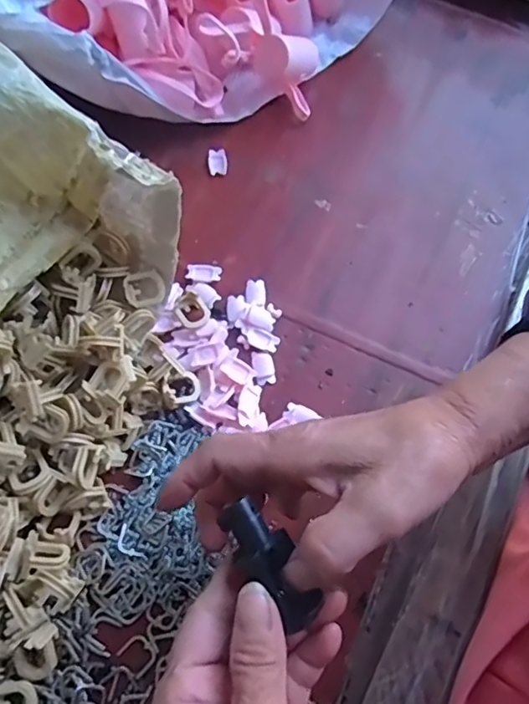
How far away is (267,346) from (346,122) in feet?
0.716

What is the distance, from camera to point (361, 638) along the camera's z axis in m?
0.315

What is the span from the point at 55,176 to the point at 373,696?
1.049ft

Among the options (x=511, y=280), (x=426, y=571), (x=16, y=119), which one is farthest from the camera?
(x=511, y=280)

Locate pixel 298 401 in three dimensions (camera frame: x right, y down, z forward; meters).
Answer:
(0.022, 0.033, 0.369)

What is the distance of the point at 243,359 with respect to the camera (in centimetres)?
37.8

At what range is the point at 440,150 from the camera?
467 mm

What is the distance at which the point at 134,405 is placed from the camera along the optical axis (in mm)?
361

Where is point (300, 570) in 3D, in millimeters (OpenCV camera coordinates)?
(14, 82, 208)

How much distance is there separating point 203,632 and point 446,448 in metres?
0.117

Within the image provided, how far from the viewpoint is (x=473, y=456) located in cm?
22.6

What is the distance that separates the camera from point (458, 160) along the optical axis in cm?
46.3

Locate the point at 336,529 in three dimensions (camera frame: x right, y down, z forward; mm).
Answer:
(26, 65, 202)

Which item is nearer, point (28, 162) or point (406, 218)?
point (28, 162)

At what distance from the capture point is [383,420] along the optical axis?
9.09 inches

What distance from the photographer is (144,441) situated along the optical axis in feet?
1.159

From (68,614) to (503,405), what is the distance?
0.832 feet

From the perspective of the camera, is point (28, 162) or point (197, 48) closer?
point (28, 162)

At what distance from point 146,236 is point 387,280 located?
0.176m

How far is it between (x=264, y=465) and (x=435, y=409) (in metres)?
0.074

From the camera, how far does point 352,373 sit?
1.245ft

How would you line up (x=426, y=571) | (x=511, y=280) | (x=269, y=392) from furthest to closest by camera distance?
(x=511, y=280)
(x=269, y=392)
(x=426, y=571)

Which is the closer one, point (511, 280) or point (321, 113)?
point (511, 280)
